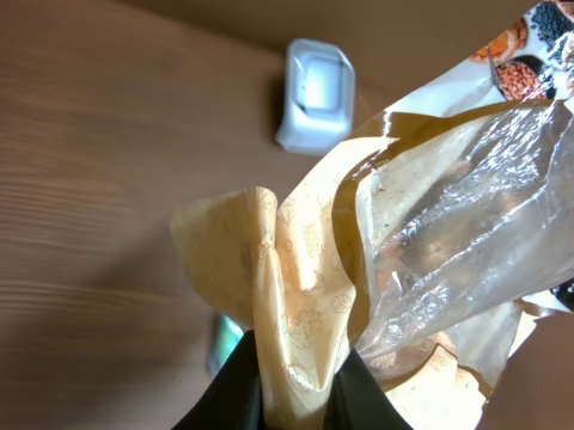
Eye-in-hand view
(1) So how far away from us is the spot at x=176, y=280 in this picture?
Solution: 46.3 centimetres
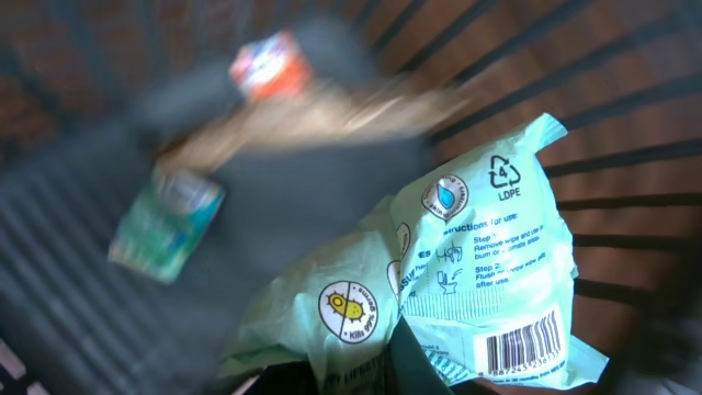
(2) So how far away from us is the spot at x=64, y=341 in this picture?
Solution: 25.9 centimetres
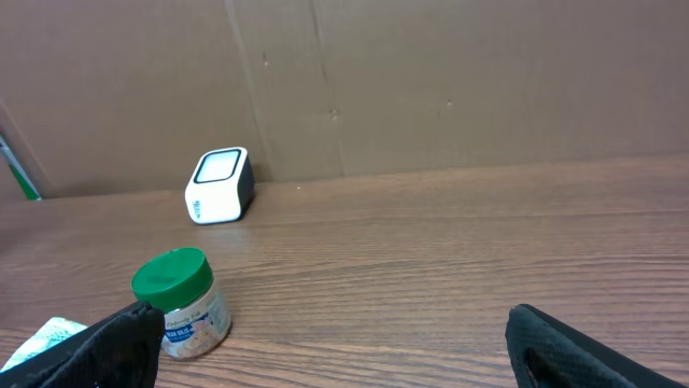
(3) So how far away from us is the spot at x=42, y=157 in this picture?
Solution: 82.8 centimetres
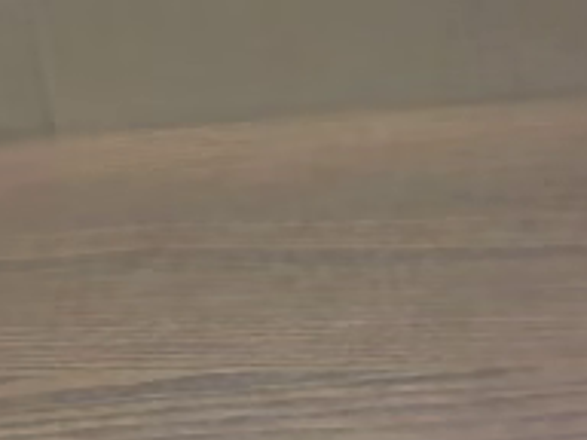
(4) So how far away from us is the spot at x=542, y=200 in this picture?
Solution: 52.6 centimetres
